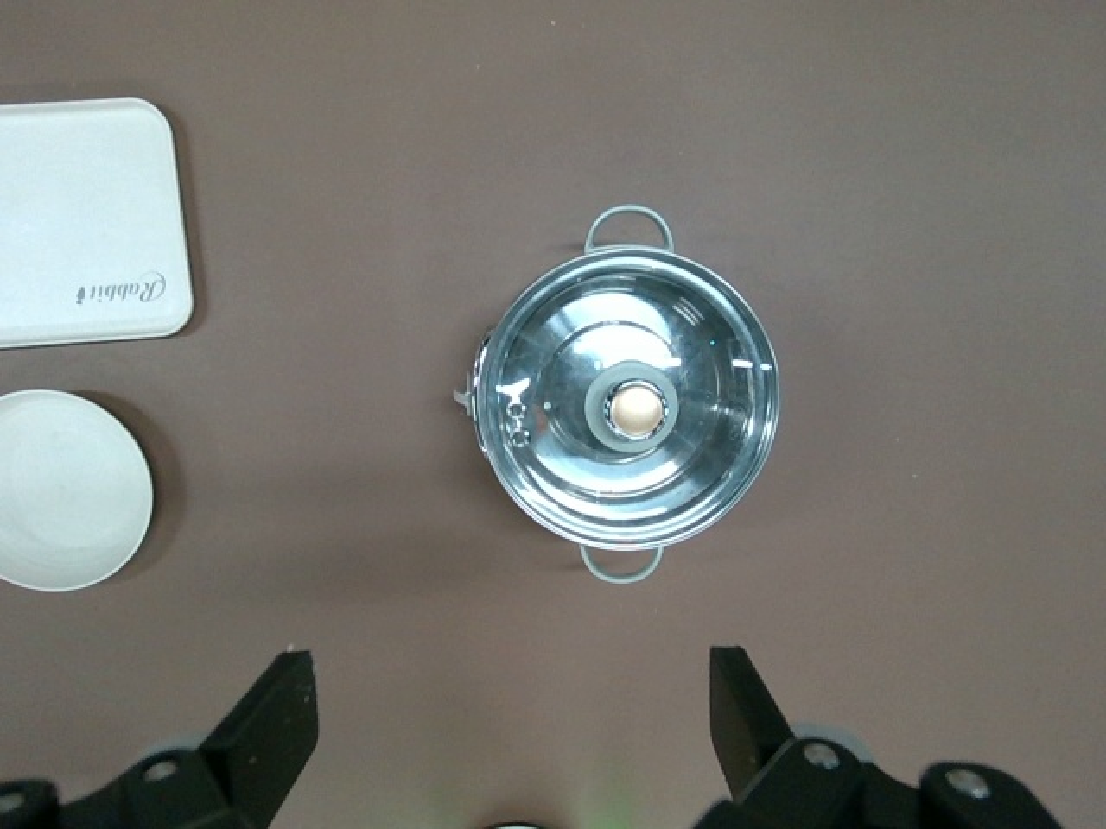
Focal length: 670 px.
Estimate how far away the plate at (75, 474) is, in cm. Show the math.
Real size ~ 19.0 cm
Opposite edges: (76, 396), (76, 588)
Size in pixels = 588 - 396 = 192 px
Depth = focal length * real size / size in pixels = 670 * 19.0 / 192 = 66.3 cm
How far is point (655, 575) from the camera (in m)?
0.683
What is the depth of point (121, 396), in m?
0.654
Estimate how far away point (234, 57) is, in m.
0.623
